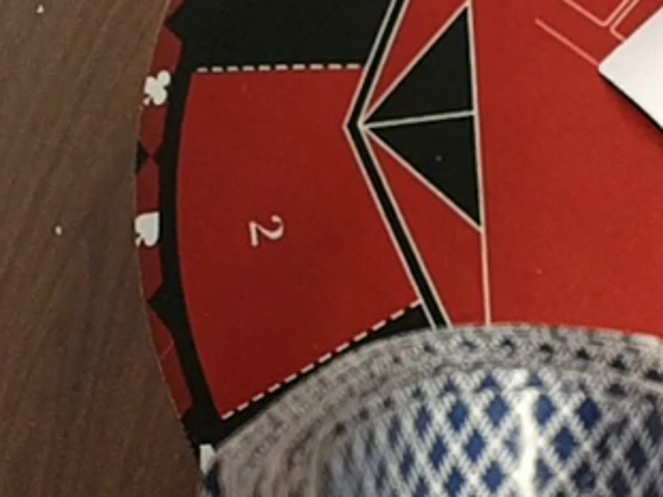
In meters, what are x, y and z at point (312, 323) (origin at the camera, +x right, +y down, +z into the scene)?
(-0.007, 0.026, 0.249)

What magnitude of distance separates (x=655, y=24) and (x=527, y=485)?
20.2 cm

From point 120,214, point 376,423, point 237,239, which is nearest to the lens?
point 376,423

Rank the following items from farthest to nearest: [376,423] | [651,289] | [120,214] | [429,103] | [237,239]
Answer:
1. [120,214]
2. [237,239]
3. [429,103]
4. [651,289]
5. [376,423]

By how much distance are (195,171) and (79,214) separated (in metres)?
0.066

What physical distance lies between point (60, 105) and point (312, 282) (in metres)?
0.164

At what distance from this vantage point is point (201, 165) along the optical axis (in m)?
0.279

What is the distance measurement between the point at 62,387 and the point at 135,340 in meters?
0.048

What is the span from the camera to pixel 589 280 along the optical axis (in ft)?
0.692

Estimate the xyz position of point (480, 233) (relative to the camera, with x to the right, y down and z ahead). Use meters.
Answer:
(0.048, -0.005, 0.228)

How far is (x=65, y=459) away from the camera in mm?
295

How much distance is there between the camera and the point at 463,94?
0.237 m

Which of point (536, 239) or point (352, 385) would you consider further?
point (536, 239)

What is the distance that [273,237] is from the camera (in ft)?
0.854

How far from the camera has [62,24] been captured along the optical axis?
0.335m

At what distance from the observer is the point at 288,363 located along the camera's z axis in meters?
0.251

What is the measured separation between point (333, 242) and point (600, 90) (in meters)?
0.104

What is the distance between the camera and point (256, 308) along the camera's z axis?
0.259 m

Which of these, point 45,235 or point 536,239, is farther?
point 45,235

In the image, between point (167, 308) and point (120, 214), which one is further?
point (120, 214)

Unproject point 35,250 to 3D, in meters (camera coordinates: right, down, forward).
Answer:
(-0.139, 0.002, 0.318)

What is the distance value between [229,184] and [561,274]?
0.129m

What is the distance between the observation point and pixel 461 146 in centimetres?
23.5
